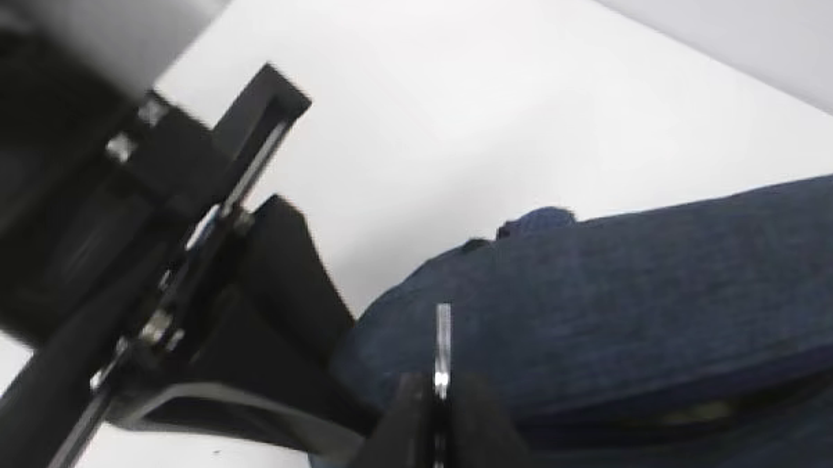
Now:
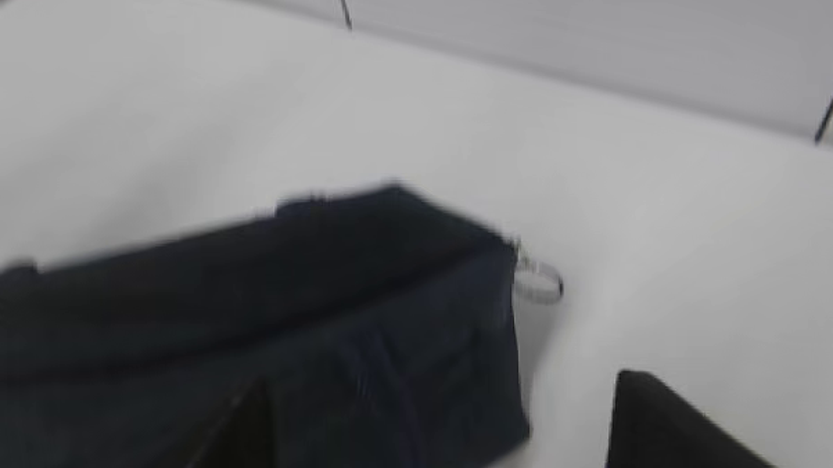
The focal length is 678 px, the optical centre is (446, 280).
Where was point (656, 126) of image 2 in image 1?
out of view
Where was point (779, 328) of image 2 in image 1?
out of view
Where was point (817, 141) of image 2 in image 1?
out of view
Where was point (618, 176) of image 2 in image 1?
out of view
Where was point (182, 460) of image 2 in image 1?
on the gripper
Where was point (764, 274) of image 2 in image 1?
out of view
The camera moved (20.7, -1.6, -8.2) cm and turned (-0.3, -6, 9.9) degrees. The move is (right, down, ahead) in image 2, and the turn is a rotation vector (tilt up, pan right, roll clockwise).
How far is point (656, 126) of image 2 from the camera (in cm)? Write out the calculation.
Same point in image 1: out of view, so can't triangulate
Depth by eye ≈ 50.6 cm
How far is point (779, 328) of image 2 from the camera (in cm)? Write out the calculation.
Same point in image 1: out of view, so can't triangulate
Depth by eye ≈ 40.2 cm
